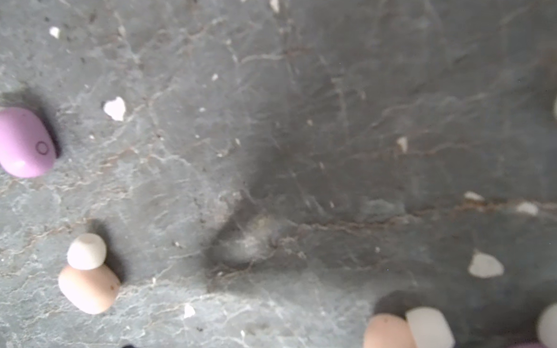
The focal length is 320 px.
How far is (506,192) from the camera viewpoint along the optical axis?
75mm

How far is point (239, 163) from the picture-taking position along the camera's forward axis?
3.66 inches

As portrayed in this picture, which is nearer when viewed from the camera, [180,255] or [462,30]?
[462,30]

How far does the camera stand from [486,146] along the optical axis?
7.3 cm

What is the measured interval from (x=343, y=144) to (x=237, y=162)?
31 mm

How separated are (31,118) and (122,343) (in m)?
0.094

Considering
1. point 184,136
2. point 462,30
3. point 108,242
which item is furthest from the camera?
point 108,242

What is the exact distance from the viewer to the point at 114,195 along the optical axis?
111 mm

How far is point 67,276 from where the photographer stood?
0.113 m

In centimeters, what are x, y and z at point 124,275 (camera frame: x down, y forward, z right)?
(3.7, 12.4, -6.0)

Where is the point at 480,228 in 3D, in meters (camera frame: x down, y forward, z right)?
(0.013, 0.079, 0.050)

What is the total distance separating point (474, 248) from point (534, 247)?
0.013 m

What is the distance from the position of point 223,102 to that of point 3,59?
0.262ft

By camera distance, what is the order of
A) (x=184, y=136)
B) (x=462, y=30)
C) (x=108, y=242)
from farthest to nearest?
(x=108, y=242) > (x=184, y=136) > (x=462, y=30)

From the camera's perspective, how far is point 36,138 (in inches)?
4.08

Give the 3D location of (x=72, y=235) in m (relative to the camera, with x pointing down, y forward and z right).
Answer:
(0.023, 0.125, -0.081)

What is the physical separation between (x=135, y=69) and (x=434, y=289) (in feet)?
0.337

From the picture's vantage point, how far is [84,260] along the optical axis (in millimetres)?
112

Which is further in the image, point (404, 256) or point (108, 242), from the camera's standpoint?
point (108, 242)

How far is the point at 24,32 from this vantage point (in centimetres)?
10.0

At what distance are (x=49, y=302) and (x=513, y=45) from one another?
0.189 metres

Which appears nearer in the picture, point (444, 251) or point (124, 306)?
point (444, 251)

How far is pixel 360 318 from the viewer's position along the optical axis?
9.8 centimetres
